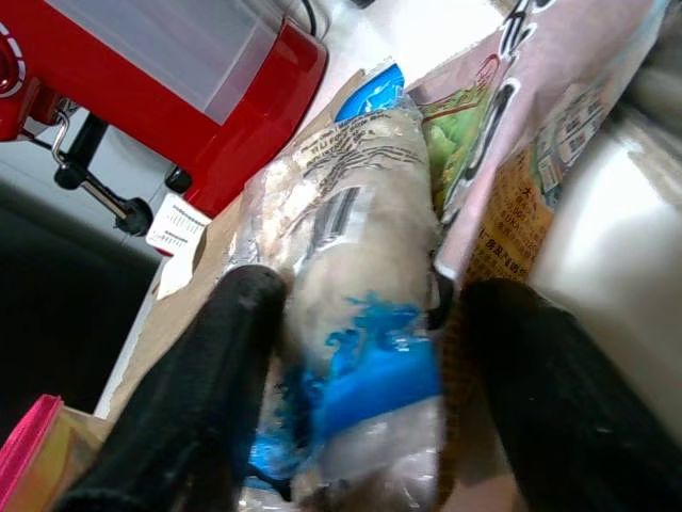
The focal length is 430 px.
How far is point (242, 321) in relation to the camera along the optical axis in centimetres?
7.6

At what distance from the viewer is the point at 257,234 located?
14.1cm

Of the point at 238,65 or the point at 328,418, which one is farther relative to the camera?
the point at 238,65

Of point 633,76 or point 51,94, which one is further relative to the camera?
point 51,94

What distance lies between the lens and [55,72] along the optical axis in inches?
13.12

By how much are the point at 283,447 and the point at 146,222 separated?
0.474 meters

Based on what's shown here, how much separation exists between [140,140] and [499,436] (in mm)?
387

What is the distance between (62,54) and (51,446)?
0.931 feet

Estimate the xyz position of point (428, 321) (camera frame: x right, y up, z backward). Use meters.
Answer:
(0.015, -0.012, -0.073)

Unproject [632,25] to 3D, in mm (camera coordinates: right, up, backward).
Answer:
(60, 46, -87)

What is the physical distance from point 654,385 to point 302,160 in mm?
115

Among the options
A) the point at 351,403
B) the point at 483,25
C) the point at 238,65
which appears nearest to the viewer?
the point at 351,403

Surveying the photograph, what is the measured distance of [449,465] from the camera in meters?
0.065

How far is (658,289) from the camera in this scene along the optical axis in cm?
8.0

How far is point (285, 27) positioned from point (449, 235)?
372 millimetres

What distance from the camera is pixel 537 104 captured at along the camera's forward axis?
89mm

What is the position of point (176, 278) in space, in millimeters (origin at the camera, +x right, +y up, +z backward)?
(-156, -26, -405)

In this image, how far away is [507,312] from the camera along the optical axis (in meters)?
0.081

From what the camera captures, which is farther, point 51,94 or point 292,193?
point 51,94

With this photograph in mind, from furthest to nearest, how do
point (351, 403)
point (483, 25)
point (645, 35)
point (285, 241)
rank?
point (483, 25)
point (285, 241)
point (645, 35)
point (351, 403)

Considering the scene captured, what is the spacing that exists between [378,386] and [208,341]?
29 mm

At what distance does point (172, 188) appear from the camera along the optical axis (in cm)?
42.1

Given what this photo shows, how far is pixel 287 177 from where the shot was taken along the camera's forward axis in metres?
0.148
